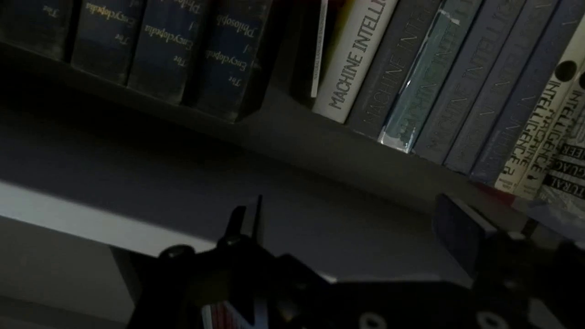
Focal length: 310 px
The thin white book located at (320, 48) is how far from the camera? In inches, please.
12.2 inches.
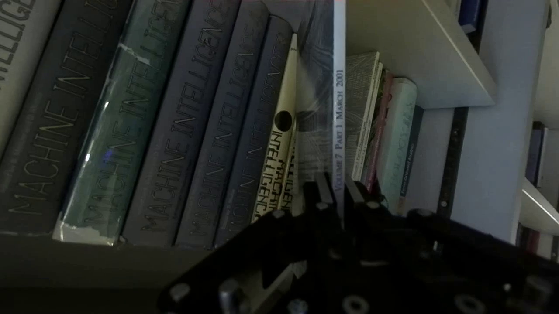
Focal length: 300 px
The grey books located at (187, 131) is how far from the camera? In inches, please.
10.1 inches.
